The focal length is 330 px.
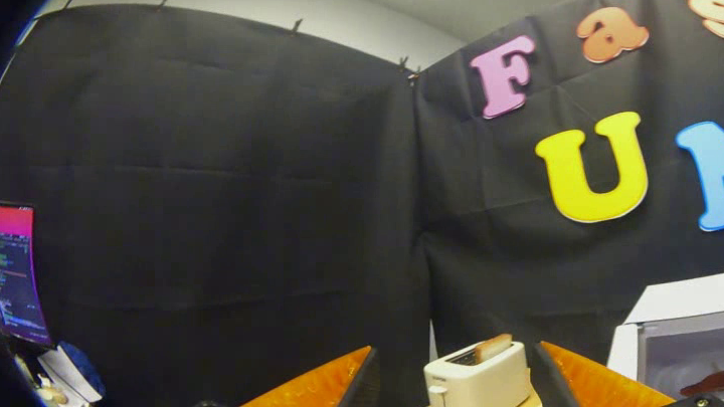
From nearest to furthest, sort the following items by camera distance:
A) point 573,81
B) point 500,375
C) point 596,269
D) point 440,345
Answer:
1. point 500,375
2. point 596,269
3. point 573,81
4. point 440,345

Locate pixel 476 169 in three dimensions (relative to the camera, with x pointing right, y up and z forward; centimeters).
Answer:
(36.1, 13.0, 100.7)

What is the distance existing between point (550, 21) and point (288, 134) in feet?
3.273

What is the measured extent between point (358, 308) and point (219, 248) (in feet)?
1.411

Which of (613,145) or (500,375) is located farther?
(613,145)

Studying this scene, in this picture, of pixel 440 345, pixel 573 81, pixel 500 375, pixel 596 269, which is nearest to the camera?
pixel 500 375

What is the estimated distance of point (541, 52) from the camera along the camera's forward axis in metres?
0.877

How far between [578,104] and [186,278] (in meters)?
1.185

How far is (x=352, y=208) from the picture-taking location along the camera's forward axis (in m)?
1.001

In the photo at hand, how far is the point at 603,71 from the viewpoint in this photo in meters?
0.691

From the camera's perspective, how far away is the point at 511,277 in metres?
0.844

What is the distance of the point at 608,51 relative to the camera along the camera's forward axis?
26.51 inches

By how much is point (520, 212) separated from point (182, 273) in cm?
93.1

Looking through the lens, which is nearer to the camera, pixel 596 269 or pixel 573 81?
pixel 596 269

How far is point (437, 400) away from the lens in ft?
1.547

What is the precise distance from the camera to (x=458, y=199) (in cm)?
102.5

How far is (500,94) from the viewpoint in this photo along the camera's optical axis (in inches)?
38.62

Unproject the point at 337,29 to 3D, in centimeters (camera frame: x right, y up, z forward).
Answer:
(-22.3, 117.7, 172.1)

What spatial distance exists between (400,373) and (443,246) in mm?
494

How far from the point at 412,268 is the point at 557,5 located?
1222mm

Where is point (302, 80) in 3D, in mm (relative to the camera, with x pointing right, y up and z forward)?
(-227, 472, 1049)

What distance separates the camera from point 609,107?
673mm

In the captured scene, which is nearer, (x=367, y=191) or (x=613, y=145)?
(x=613, y=145)
